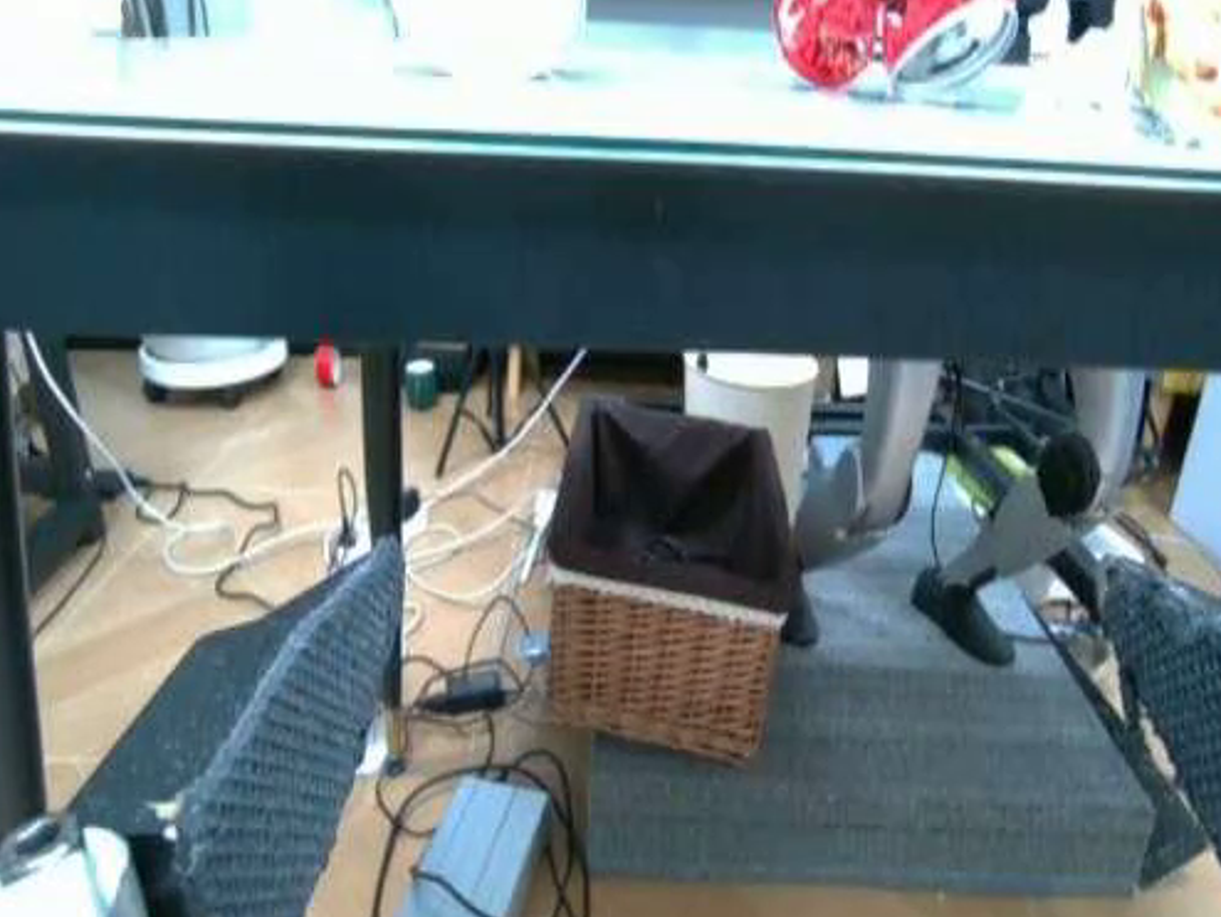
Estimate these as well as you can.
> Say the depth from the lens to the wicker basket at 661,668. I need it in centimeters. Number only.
102.6
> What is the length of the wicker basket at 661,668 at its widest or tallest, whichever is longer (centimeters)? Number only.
27.9
